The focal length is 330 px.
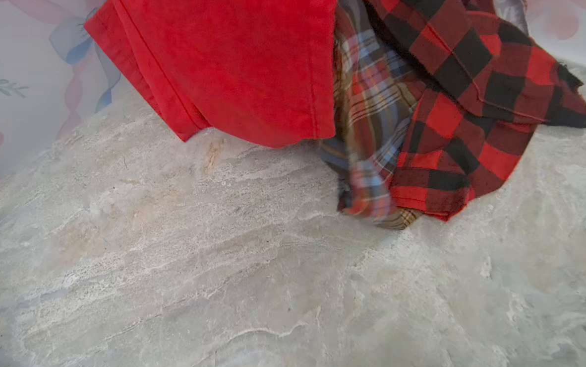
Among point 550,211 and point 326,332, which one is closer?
point 326,332

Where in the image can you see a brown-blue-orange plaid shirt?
[372, 109]

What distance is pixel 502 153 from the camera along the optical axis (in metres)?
0.38

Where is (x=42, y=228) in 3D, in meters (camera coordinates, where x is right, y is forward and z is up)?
(-0.299, 0.378, -0.051)

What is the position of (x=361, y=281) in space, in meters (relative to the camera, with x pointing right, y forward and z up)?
(0.064, 0.316, -0.089)

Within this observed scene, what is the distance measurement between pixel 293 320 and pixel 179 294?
0.12m

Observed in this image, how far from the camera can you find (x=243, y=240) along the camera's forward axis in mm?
349

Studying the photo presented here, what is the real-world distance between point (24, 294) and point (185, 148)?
9.14 inches

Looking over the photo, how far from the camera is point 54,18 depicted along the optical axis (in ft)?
1.46

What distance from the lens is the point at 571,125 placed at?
40.3 centimetres

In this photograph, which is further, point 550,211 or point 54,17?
point 54,17

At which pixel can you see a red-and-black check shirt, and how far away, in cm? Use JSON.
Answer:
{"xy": [465, 82], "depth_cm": 36.5}

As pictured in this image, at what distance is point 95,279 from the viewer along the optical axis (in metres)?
0.34

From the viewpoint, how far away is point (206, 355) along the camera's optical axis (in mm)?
285

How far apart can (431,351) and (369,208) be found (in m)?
0.12

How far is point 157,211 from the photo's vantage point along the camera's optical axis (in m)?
0.38

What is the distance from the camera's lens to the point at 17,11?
1.351 feet

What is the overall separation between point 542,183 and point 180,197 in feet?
1.30

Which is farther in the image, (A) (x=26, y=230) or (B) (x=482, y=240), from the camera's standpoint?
(A) (x=26, y=230)
